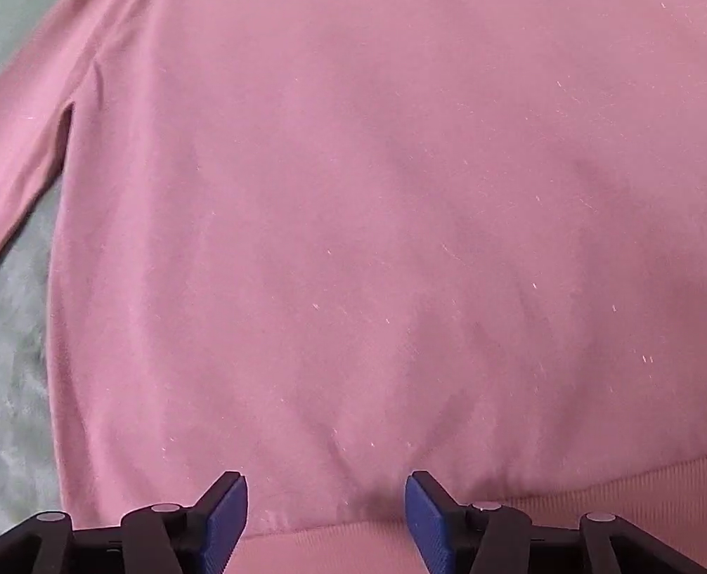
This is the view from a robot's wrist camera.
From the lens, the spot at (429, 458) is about 7.2 inches away.
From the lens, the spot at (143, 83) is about 12.0 inches away.
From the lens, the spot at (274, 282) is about 8.9 inches away.
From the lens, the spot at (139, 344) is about 9.7 inches away.
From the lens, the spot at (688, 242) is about 6.5 inches away.
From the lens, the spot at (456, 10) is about 9.0 inches away.
